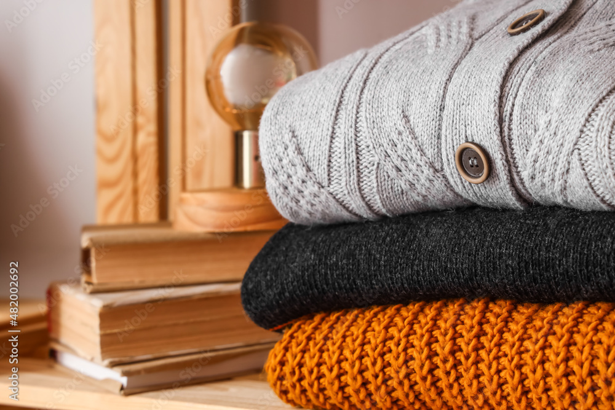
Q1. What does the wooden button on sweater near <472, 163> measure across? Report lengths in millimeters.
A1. ~25 millimeters

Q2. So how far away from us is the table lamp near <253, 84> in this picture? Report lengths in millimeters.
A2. ~756 millimeters

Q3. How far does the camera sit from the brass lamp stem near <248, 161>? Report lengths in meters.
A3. ~0.765 meters

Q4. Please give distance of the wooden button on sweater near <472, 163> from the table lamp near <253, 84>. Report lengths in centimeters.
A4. ~27.6 centimeters

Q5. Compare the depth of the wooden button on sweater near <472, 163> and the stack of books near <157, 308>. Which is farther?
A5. the stack of books

